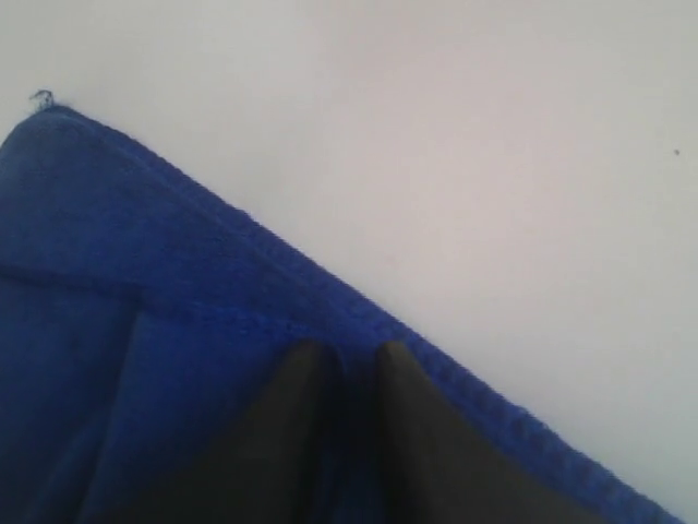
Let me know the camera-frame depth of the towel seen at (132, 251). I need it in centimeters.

Looks like 16.5 centimeters.

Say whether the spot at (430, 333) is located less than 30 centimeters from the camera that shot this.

yes

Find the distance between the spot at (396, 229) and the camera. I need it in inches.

I'd say 5.7 inches.

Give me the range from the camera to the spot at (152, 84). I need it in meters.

It's about 0.200 meters away.

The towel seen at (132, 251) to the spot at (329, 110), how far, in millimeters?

They're about 75 millimeters apart.

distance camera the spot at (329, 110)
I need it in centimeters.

The spot at (329, 110) sits about 16.9 centimeters away.

